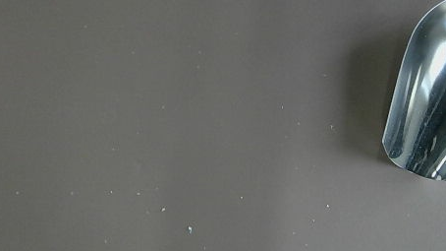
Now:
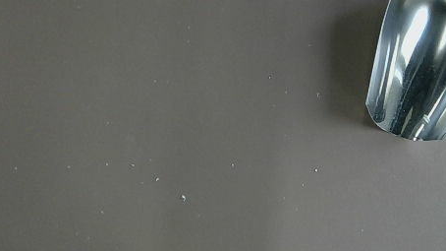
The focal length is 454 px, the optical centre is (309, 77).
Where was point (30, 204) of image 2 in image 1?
[32, 230]
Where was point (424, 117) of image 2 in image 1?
[443, 155]
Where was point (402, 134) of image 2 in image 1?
[418, 172]
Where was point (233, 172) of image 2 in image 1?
[241, 205]
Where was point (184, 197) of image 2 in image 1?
[190, 228]
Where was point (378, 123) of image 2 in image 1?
[393, 159]
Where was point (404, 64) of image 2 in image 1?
[423, 99]
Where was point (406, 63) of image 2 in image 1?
[425, 99]
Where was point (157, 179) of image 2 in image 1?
[163, 209]
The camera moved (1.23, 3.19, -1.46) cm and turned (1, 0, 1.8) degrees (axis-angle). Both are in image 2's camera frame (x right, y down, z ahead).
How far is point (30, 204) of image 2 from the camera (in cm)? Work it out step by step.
Match in image 1: (32, 230)
Lens distortion: small
Without the rotation = (32, 230) rotated by (-1, 0, -1.8) degrees = (35, 248)
Parallax in y = 248 - 204 = 44 px
Pixels from centre = 248 - 77 = 171 px
Depth = (focal length * move down - pixels from centre * move ahead) / parallax = (454 * 3.19 - 171 * (-1.46)) / 44 = (1448.26 - (-249.66)) / 44 = 1697.92 / 44 = 38.6 cm
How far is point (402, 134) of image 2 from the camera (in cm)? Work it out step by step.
Match in image 1: (418, 172)
Lens distortion: small
Without the rotation = (418, 172) rotated by (-1, 0, -1.8) degrees = (421, 177)
Parallax in y = 177 - 134 = 43 px
Pixels from centre = 177 - 77 = 100 px
Depth = (focal length * move down - pixels from centre * move ahead) / parallax = (454 * 3.19 - 100 * (-1.46)) / 43 = (1448.26 - (-146)) / 43 = 1594.26 / 43 = 37.1 cm
